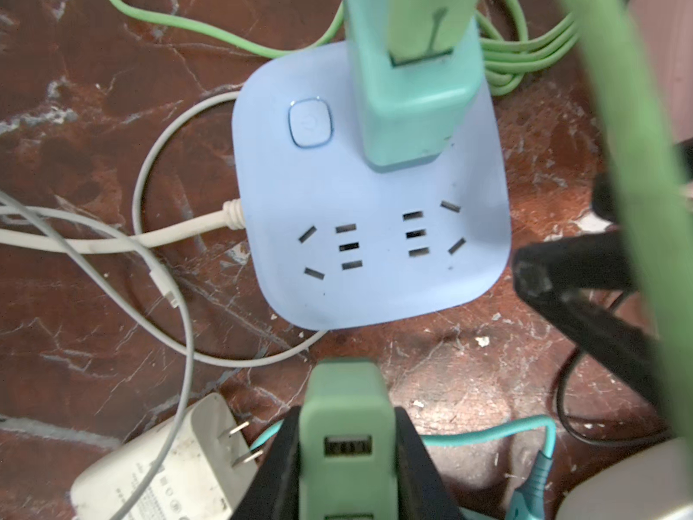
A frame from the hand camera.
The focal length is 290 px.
Which one is closer to the lens, the spot at x=228, y=296 or the spot at x=355, y=459, in this image?
Answer: The spot at x=355, y=459.
Give me the range from the camera to the spot at x=484, y=487. Answer in cm. Roughly is fine.
Answer: 14cm.
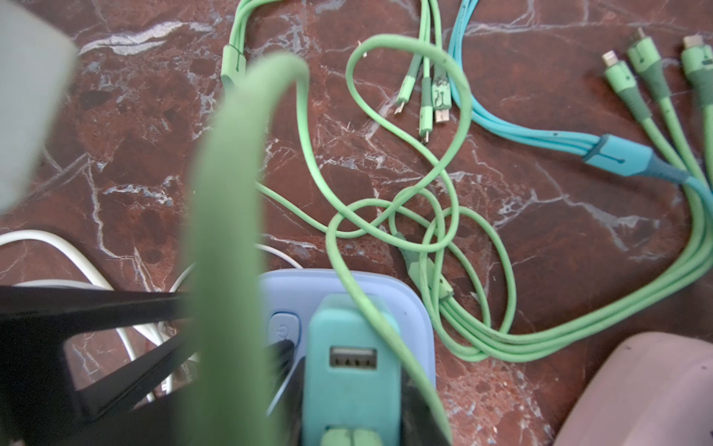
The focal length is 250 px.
Which one is closer to the lens, the spot at x=318, y=374 or the spot at x=513, y=309, in this image?
Answer: The spot at x=318, y=374.
Give me the range from the camera to the spot at x=631, y=400. Answer in cm. Roughly is fine.
Answer: 10cm.
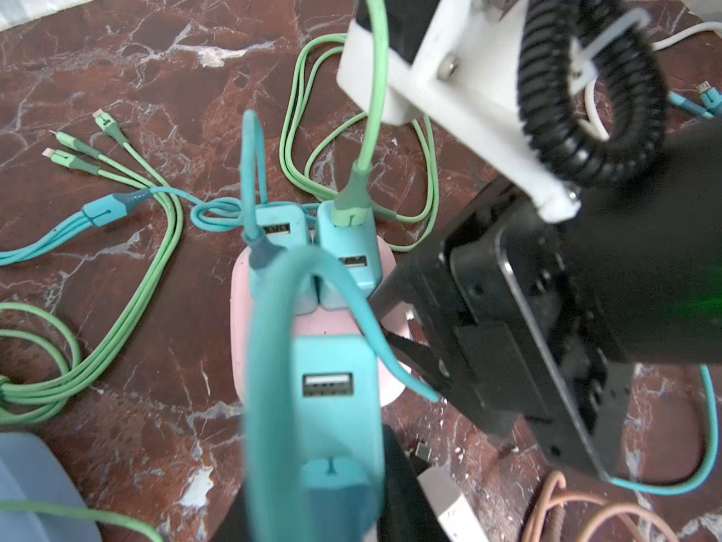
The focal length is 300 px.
Which one is closer to the lens, the spot at x=604, y=425 or the spot at x=234, y=285, in this image?
Answer: The spot at x=604, y=425.
Give me the range from the camera to the spot at x=211, y=382. Answer in cm. Roughly is fine.
Answer: 18cm.
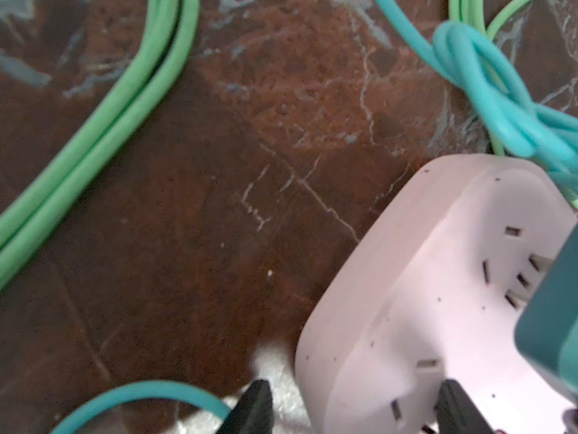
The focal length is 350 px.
Which one is closer to the lens, the spot at x=361, y=191 or the spot at x=19, y=213, in this image?
Answer: The spot at x=19, y=213.
Give me the range from the camera to the spot at x=115, y=384. Answer in cm. Roughly is fine.
Answer: 10cm.
